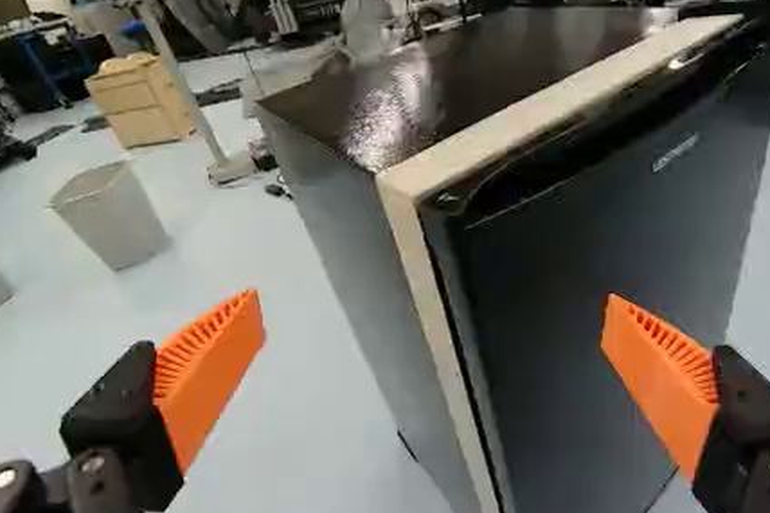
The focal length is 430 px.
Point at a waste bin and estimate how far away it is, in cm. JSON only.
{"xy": [107, 207], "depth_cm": 165.7}
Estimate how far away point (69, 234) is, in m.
2.221
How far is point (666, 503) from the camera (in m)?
0.771
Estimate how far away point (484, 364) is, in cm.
32.6
